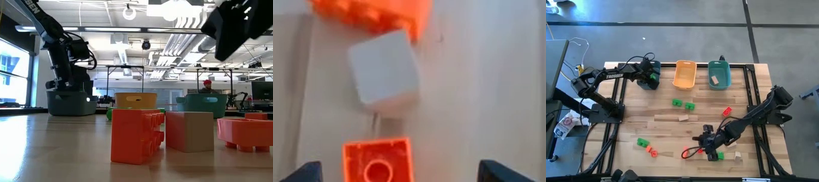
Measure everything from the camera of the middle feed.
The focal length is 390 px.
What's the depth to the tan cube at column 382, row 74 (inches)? ~7.1 in
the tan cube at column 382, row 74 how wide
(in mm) ~30 mm
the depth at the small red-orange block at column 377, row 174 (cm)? ~18.2 cm
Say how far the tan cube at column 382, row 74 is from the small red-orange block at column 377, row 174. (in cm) ~4.7 cm
